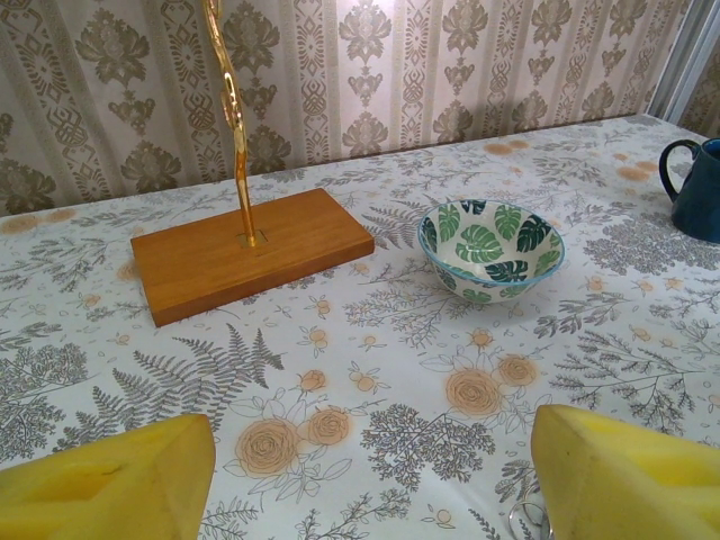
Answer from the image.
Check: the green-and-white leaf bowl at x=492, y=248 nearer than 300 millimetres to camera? Nope.
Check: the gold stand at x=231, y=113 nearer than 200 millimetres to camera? Nope.
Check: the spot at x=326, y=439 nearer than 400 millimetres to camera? Yep.
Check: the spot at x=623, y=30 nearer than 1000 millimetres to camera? Yep.
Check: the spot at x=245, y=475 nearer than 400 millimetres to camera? Yep.
